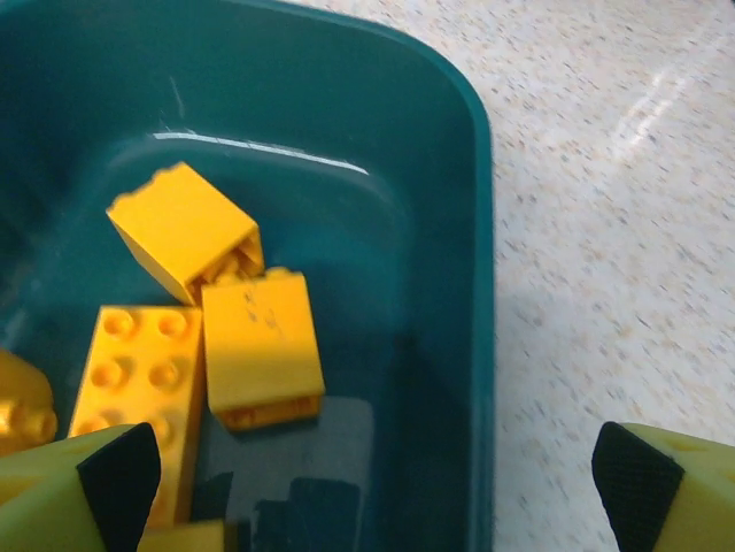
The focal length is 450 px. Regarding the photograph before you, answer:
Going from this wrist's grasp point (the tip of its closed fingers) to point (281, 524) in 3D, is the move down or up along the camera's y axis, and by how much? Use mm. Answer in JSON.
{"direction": "down", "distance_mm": 40}

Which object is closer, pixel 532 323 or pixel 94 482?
pixel 94 482

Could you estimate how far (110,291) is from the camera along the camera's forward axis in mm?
165

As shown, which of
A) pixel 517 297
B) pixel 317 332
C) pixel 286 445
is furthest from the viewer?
pixel 517 297

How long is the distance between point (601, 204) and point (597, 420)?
0.109 metres

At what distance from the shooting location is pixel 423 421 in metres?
0.132

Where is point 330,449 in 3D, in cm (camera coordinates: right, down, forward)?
(-1.3, 5.6, 14.9)

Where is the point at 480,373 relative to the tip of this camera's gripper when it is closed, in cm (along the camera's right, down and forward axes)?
(2.4, -1.4, 0.9)

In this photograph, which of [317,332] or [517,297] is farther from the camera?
[517,297]

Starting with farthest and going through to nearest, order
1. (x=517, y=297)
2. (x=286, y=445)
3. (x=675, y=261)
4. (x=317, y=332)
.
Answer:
1. (x=675, y=261)
2. (x=517, y=297)
3. (x=317, y=332)
4. (x=286, y=445)

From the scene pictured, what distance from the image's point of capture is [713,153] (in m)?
0.254

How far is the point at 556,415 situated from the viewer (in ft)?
0.552

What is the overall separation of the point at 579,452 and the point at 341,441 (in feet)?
0.286

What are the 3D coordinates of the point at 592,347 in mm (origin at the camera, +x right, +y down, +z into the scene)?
(92, 28, 184)

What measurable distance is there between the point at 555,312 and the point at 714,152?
16.1 centimetres

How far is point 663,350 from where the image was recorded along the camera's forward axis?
0.615 ft

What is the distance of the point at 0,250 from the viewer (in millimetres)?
151

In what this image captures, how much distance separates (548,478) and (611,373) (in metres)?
0.052

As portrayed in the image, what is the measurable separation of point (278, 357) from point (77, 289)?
89mm

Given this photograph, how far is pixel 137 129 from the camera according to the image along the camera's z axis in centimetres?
19.4

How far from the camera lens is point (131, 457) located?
84 mm

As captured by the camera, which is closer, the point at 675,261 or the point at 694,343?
the point at 694,343

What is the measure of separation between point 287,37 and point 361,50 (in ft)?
0.093

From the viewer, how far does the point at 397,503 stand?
0.135 metres

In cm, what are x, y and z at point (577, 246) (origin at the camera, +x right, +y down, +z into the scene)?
(9.6, -1.6, 20.8)

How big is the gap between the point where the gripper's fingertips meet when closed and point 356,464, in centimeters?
6.0

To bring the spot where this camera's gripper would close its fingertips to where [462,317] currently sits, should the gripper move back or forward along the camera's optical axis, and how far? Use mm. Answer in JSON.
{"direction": "forward", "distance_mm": 26}
